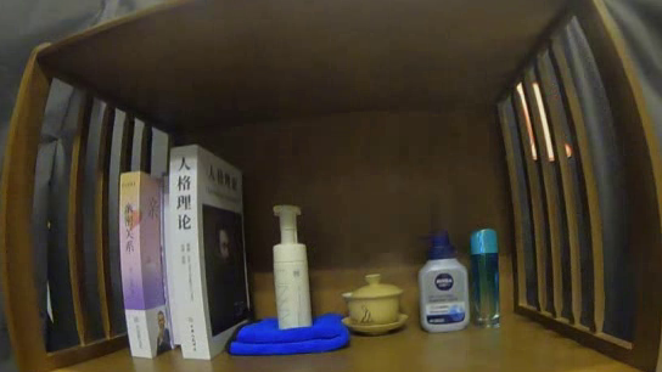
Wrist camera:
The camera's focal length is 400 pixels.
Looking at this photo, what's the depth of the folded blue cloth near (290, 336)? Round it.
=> 41 centimeters
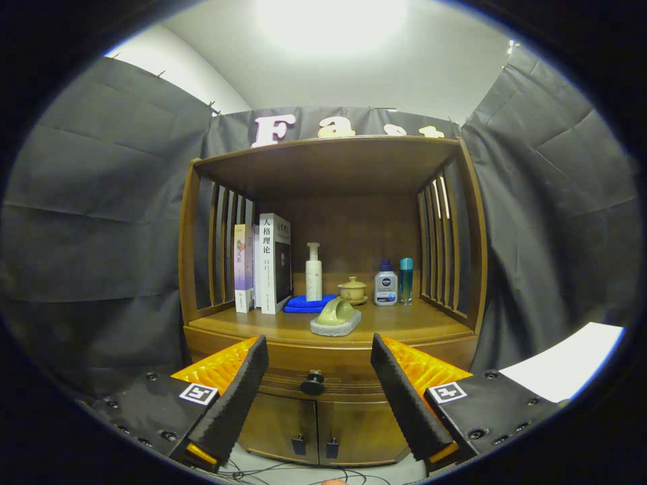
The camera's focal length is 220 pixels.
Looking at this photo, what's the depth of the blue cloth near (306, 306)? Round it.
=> 55 centimeters
